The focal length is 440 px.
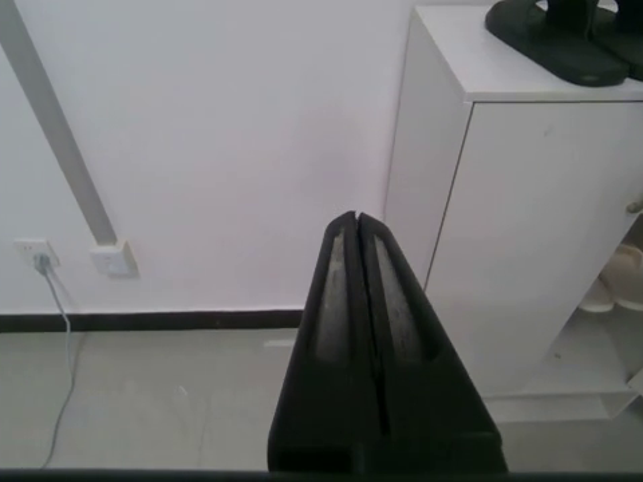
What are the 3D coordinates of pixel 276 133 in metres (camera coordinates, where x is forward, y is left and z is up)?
(0.800, 0.085, 0.197)

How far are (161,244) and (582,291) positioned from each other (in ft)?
2.669

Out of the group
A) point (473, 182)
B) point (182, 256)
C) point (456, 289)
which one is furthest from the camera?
point (182, 256)

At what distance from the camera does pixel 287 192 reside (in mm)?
881

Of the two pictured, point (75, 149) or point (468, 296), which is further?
point (75, 149)

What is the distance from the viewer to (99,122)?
768 mm

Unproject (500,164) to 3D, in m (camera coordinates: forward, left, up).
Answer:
(0.498, -0.203, 0.088)

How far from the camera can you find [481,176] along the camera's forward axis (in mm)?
507

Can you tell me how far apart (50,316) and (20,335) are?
0.113 meters

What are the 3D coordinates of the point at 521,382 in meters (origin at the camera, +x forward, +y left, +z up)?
(0.872, -0.402, -0.286)

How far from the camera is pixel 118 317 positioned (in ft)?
3.613

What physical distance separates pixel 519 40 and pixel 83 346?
1.149m

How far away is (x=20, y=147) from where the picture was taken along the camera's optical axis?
2.590 feet

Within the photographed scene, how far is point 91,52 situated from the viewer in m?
0.692

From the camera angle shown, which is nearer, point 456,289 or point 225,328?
point 456,289

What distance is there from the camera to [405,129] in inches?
28.18

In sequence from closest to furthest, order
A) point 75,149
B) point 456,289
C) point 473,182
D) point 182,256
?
point 473,182 → point 456,289 → point 75,149 → point 182,256

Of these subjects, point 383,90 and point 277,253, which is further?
point 277,253

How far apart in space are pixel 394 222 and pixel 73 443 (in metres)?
0.858

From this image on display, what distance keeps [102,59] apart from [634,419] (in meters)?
1.376

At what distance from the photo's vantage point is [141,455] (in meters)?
0.944

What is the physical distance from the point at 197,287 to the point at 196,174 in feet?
1.062

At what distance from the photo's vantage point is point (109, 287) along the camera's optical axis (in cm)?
104.0
